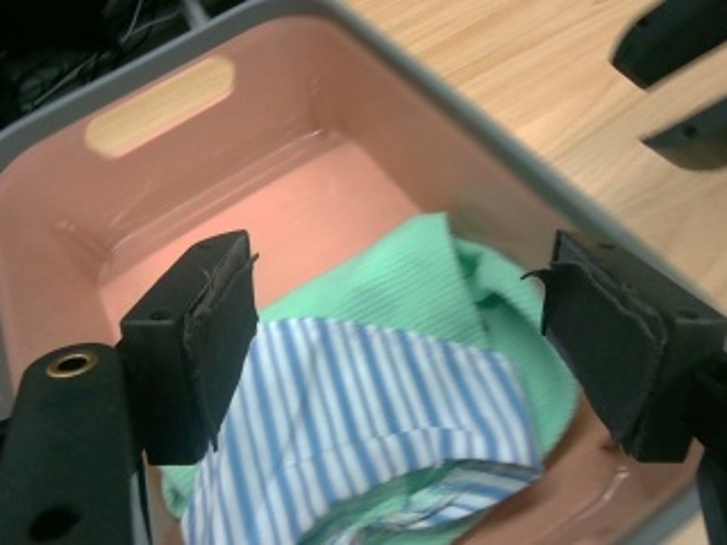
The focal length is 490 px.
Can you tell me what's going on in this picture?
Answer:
Black gripper fingers are positioned over a pinkish bin with a grey rim that holds a green cloth and a blue-and-white striped cloth.
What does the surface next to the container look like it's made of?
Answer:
It looks like light-coloured wood or a wood-effect material.
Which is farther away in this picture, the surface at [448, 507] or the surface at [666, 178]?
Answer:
surface at [666, 178]
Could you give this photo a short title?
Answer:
Gripper over cloths in a bin
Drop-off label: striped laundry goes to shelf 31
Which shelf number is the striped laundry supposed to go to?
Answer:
The striped laundry should go to shelf 31.
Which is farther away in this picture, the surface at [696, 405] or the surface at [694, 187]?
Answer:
surface at [694, 187]
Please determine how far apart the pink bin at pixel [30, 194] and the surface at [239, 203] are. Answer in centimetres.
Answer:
10.5
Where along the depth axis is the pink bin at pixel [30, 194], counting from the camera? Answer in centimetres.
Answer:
24.2
